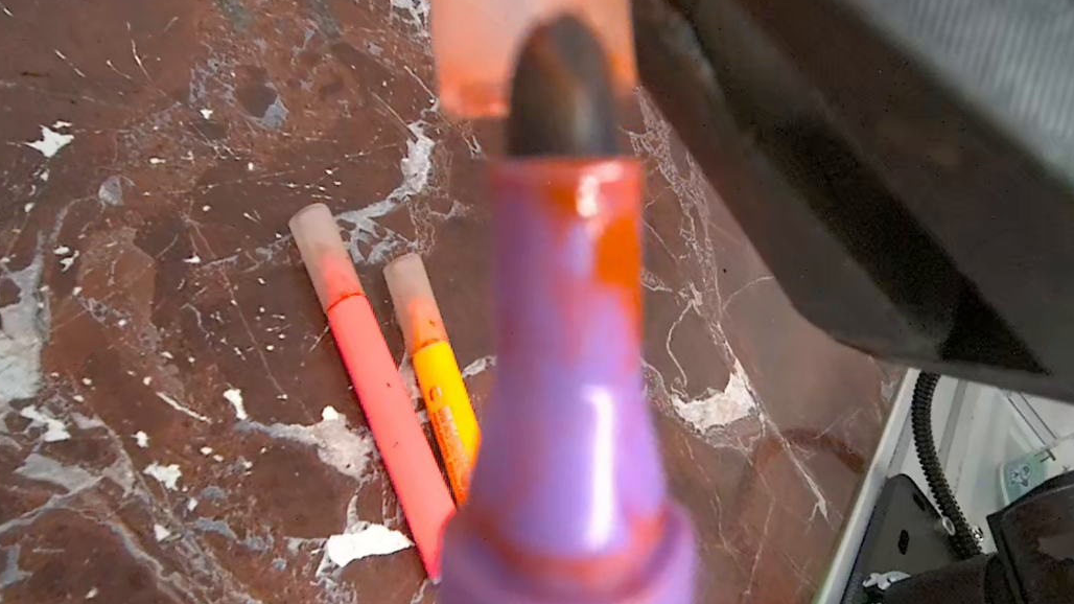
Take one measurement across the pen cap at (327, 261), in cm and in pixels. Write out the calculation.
Physical size ≈ 3.5 cm
Edge pixels: (305, 208), (342, 298)
Apparent size = √((342 − 305)² + (298 − 208)²) = 97 px
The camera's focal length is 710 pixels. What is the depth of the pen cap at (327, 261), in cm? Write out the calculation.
Depth = focal length × physical size / apparent size = 710 × 3.5 / 97 = 25.6 cm
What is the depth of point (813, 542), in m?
0.344
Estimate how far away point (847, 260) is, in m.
0.073
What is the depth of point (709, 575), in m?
0.298
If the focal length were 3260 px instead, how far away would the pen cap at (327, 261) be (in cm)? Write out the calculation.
Depth = focal length × physical size / apparent size = 3260 × 3.5 / 97 = 117.6 cm
